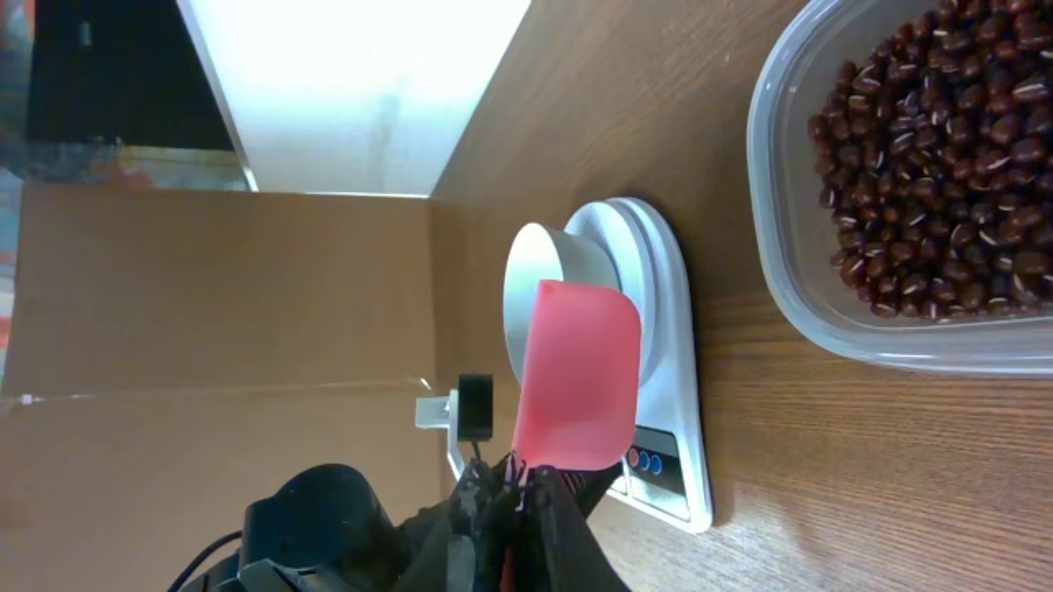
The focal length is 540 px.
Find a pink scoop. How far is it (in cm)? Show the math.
Pixel: (576, 420)
Edge pixels: (569, 469), (592, 284)
Size in pixels = sqrt((592 - 569)^2 + (469 - 284)^2) = 186 px
Actual size: about 3.9 cm
Distance = focal length * actual size / size in pixels = 540 * 3.9 / 186 = 11.3 cm
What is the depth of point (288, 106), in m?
0.81
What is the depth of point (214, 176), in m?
1.10
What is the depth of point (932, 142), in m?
0.16
